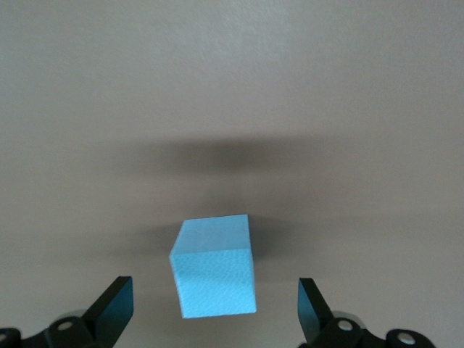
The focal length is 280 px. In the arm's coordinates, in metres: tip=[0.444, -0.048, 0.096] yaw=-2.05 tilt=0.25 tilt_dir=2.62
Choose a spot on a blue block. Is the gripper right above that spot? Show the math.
Blue block: at (214, 275)
Spot straight below the gripper: (219, 248)
Gap right in the image ≈ -0.004 m
Gap up in the image ≈ -0.019 m
Image right, in the arm's axes = (cos(yaw), sin(yaw)) = (cos(-2.05), sin(-2.05)) = (-0.461, -0.887)
Image up, in the arm's axes = (-sin(yaw), cos(yaw)) = (0.887, -0.461)
Move = gap right * image right + gap up * image up = -0.004 * (-0.461, -0.887) + (-0.019) * (0.887, -0.461) = (-0.015, 0.012) m
Goal = tip + move = (0.444, -0.048) + (-0.015, 0.012) = (0.429, -0.036) m
Length of the move = sqrt((-0.015)^2 + 0.012^2) = 0.019 m
Lined up (within 0.02 m)? 0.019 < 0.02, so yes
